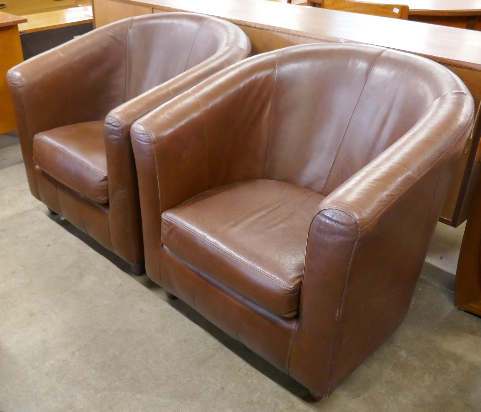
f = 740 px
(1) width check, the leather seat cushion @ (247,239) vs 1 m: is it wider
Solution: no
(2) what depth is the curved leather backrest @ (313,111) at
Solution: About 2.49 m.
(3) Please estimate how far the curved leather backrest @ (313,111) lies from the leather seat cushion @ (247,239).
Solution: About 0.56 m.
